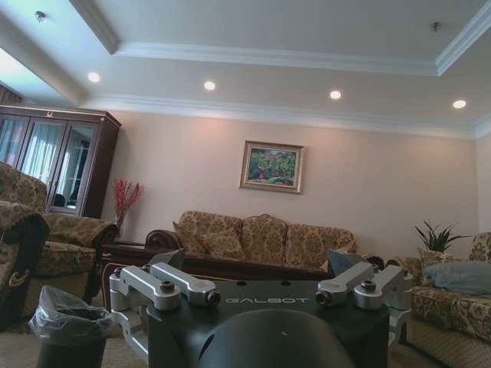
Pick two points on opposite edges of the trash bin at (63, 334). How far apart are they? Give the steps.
True span ≈ 27.7 cm
Edges: (29, 321), (104, 349)
Span in the image = √((104 − 29)² + (349 − 321)²) = 80 px
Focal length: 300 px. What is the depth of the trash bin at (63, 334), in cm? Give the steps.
Distance = focal length × true span ÷ span in the image = 300 × 27.7 ÷ 80 = 103.9 cm
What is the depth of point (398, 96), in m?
3.469
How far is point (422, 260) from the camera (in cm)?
232.8
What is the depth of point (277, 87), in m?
3.598
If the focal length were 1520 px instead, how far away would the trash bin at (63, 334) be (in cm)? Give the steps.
Distance = focal length × true span ÷ span in the image = 1520 × 27.7 ÷ 80 = 526.3 cm
